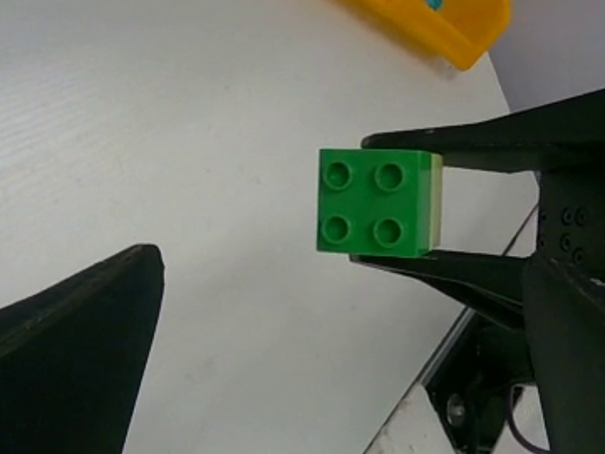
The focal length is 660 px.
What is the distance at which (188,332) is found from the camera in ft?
1.338

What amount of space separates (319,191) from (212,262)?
0.802ft

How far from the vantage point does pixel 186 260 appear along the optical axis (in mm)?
413

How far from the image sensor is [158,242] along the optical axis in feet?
1.310

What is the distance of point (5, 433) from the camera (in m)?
0.092

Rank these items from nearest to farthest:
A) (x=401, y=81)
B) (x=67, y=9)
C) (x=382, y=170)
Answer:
(x=382, y=170), (x=67, y=9), (x=401, y=81)

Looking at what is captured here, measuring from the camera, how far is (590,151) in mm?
198

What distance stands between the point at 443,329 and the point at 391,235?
1.418 ft

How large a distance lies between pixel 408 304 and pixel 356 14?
256 mm

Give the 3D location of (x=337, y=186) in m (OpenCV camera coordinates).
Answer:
(0.010, -0.012, 0.188)

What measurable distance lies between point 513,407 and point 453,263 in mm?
519

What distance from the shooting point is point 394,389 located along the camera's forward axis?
21.17 inches

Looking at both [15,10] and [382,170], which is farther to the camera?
[15,10]

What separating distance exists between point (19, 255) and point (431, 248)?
0.750 feet

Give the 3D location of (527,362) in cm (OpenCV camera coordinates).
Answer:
(20.3, 12.2, 58.3)

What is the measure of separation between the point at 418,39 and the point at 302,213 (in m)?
0.218

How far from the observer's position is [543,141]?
197 millimetres

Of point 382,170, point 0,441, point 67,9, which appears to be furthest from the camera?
point 67,9

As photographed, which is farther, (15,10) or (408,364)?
(408,364)

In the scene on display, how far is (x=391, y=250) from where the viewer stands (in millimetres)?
188

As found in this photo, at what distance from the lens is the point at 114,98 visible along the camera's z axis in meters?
0.390

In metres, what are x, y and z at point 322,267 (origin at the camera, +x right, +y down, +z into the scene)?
(0.016, 0.030, 0.495)

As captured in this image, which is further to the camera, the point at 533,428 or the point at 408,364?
the point at 533,428
